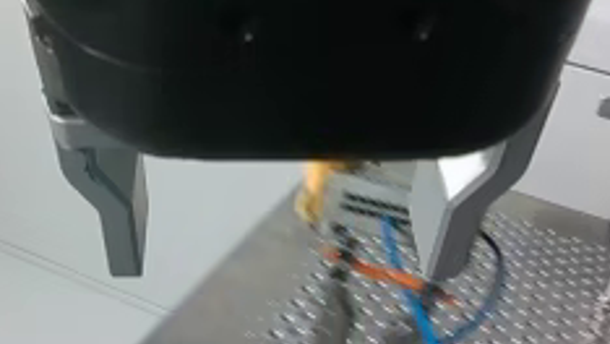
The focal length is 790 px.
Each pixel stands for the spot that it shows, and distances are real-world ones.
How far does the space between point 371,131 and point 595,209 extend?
119.3 centimetres

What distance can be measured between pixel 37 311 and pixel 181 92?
1.564 m

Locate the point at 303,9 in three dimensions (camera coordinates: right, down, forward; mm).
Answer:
(0, -16, 80)

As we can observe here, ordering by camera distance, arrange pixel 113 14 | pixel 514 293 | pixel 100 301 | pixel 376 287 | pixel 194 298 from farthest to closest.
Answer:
pixel 100 301
pixel 514 293
pixel 376 287
pixel 194 298
pixel 113 14

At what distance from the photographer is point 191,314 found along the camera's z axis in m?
0.480

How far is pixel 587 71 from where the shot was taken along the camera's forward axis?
3.796 ft

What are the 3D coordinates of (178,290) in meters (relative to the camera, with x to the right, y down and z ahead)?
(-0.253, 0.238, 1.567)

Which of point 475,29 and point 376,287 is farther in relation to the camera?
point 376,287

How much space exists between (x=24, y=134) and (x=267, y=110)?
155.0cm

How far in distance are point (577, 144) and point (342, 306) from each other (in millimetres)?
1019

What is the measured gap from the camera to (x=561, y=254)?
2.173 ft

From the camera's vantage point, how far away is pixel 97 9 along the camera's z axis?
3.16 inches

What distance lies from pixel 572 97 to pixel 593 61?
0.183 feet

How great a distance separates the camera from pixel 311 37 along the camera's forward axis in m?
0.083

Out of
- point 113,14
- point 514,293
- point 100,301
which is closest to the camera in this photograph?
point 113,14

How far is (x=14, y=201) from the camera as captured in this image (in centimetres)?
161.1

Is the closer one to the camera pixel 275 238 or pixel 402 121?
pixel 402 121

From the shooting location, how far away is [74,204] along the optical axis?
1.557 meters

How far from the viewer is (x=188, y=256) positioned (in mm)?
1526

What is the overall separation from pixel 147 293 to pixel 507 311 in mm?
1142

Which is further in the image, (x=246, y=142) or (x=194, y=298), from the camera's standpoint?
(x=194, y=298)

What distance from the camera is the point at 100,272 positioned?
5.255 ft

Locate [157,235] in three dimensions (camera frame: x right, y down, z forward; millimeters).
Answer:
(-289, 125, 1535)
